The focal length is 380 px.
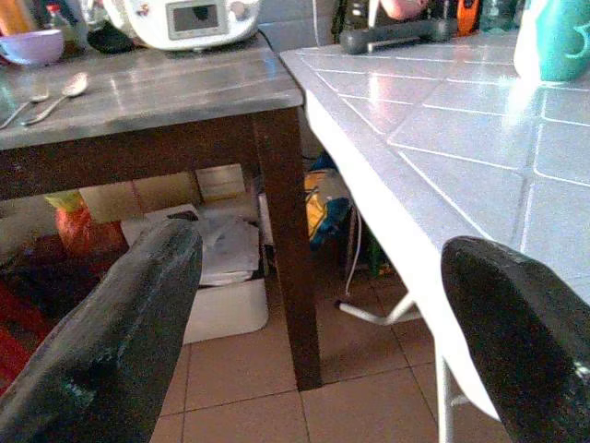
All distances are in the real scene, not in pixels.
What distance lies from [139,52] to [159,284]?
3.222 ft

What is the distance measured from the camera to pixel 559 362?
2.39 inches

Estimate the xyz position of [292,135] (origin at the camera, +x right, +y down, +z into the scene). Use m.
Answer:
(-0.010, -0.121, 0.532)

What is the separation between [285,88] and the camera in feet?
1.67

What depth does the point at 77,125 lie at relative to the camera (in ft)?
1.51

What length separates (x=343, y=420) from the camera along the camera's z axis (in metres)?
0.86

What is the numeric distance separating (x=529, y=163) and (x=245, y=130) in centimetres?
36.2

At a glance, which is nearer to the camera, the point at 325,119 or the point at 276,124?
the point at 325,119

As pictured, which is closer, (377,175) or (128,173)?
(377,175)

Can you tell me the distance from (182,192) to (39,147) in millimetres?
524

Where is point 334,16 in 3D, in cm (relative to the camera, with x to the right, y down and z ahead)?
(9.3, -55.3, 101.2)

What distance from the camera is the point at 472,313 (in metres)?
0.09

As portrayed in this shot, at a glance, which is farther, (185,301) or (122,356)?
(185,301)

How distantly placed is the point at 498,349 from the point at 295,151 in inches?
19.32

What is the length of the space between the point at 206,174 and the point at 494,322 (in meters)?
1.00

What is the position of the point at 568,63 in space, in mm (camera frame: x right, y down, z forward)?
(277, -163, 388)

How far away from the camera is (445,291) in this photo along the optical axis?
10.4cm

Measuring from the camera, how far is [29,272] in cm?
111.3

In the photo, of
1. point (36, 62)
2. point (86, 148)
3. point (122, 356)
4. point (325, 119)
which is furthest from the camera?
point (36, 62)

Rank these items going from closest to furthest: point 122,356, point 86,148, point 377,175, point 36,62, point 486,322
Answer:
point 122,356, point 486,322, point 377,175, point 86,148, point 36,62

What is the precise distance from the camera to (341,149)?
35.0 centimetres

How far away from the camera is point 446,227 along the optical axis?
0.21m

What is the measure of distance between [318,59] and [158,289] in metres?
0.67
